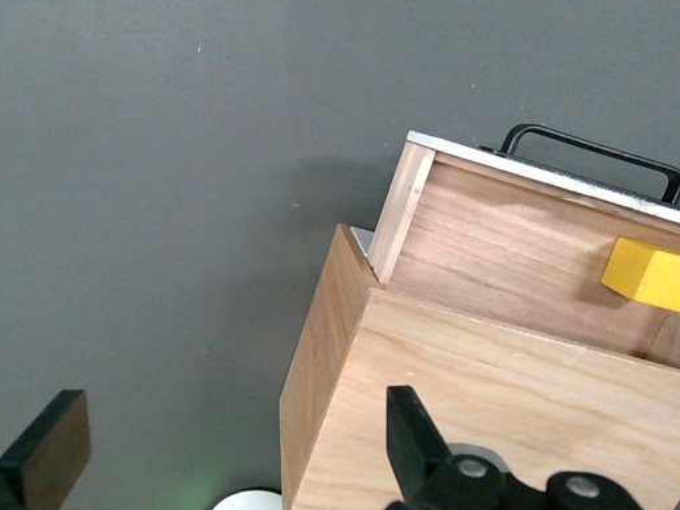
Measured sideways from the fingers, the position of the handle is 11 in right.
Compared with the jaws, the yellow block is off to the right.
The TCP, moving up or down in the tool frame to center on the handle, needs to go 4 in up.
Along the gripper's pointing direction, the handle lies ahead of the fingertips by 11 in.
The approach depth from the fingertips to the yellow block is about 11 in.
